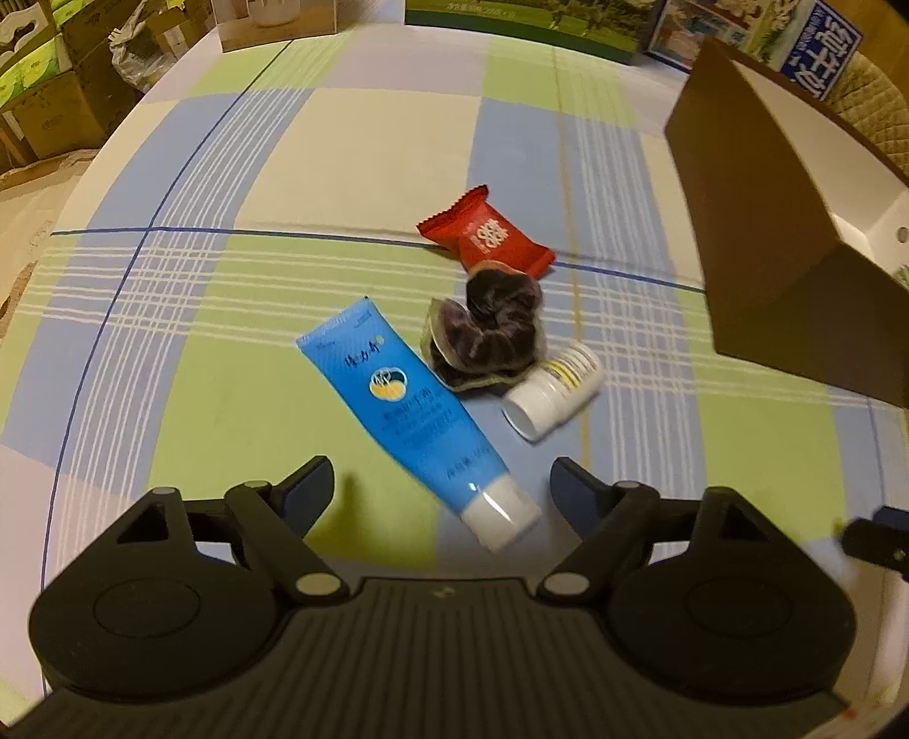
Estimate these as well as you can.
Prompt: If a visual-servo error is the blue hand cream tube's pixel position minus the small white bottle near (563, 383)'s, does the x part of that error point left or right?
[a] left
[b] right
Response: [a]

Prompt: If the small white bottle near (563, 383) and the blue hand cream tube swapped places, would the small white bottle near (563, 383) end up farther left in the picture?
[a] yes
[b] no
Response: [a]

